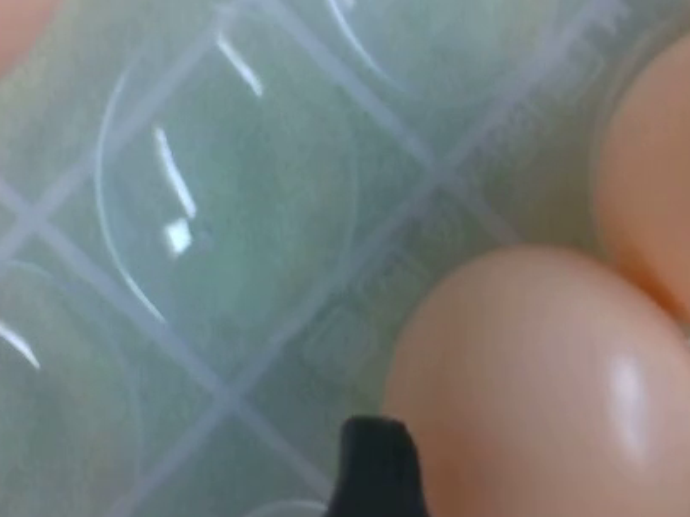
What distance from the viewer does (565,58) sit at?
163mm

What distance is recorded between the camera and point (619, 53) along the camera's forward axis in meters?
0.16

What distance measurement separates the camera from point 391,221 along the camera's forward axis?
6.30 inches

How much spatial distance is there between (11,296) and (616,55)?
99mm

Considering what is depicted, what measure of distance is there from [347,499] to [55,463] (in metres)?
0.07

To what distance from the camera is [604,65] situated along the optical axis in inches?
6.43

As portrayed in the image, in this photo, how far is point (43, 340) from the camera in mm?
152

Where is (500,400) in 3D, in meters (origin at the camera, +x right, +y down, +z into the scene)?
(0.019, 0.017, 0.127)

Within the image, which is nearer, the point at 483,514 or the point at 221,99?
the point at 483,514

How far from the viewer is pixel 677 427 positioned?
0.13m

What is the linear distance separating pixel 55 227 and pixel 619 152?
81mm

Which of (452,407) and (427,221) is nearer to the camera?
(452,407)

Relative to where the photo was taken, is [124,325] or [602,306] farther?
[124,325]

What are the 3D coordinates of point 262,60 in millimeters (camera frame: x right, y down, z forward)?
(-12, -30, 156)

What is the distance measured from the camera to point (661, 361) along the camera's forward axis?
0.13m

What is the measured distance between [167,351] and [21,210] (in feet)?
0.10

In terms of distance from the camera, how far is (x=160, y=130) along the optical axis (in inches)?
6.08

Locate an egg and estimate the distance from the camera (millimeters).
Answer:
(563, 448), 125 millimeters
